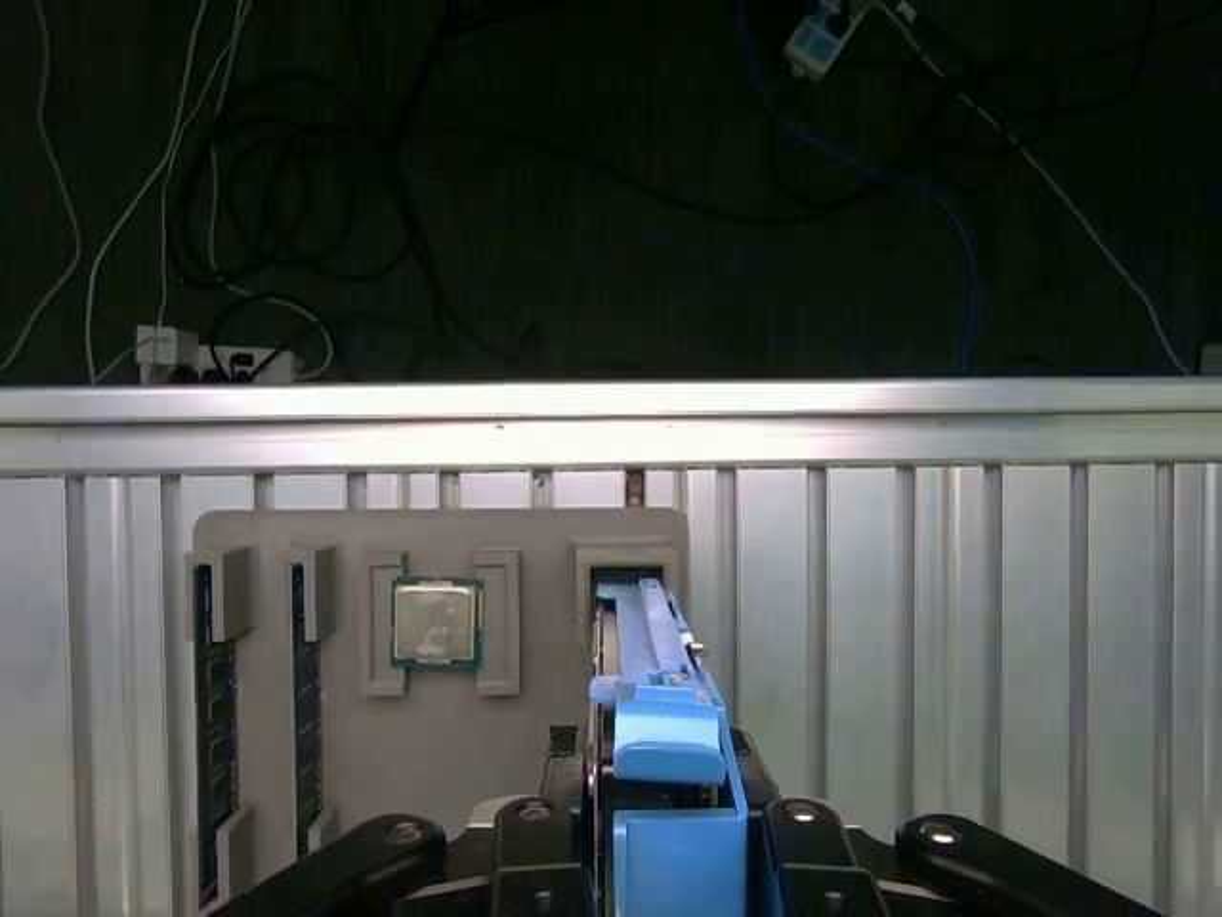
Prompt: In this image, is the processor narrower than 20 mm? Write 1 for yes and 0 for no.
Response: 0

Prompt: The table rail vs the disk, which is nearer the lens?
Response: The disk

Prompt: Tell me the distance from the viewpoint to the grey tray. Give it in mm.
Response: 321 mm

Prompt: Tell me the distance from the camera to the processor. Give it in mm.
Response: 307 mm

